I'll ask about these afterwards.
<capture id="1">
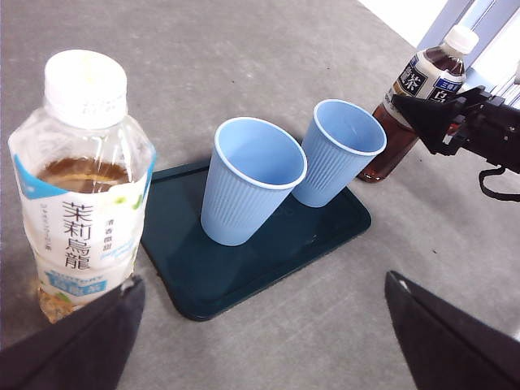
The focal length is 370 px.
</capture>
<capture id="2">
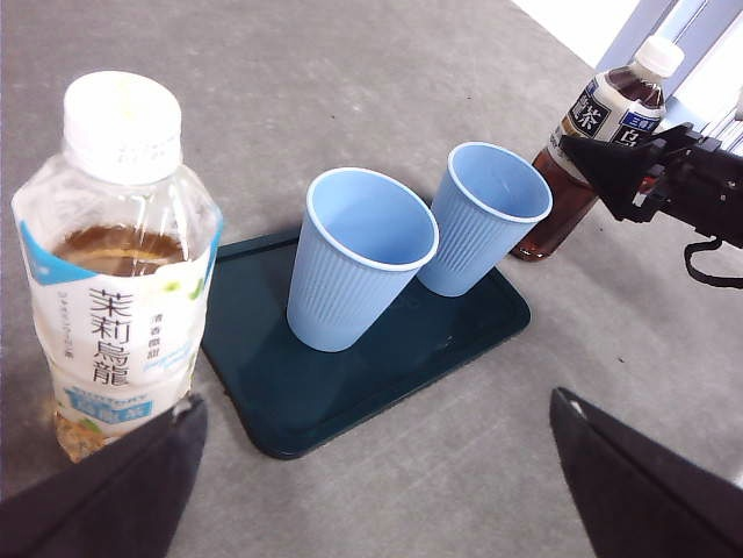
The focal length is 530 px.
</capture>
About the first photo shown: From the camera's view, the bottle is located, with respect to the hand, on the left.
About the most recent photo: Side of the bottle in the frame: left.
